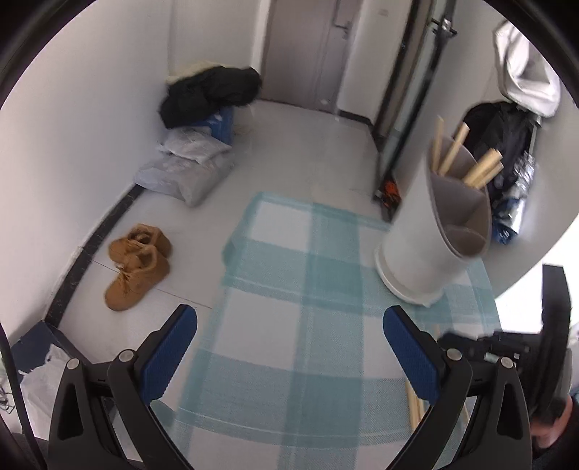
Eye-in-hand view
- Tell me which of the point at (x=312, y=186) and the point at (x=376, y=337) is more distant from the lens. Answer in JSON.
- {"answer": "point at (x=312, y=186)"}
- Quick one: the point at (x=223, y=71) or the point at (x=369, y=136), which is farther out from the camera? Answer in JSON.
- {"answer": "point at (x=369, y=136)"}
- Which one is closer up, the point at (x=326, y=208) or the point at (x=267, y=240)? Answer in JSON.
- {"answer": "point at (x=267, y=240)"}
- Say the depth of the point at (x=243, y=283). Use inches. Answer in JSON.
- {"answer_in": 9.0}
